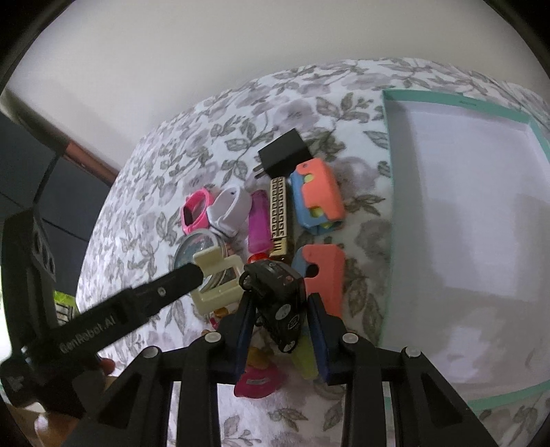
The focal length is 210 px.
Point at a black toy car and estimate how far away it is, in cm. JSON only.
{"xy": [276, 301], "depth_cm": 10.2}
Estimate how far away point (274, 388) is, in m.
0.133
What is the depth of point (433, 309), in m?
0.118
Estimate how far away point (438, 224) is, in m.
0.136
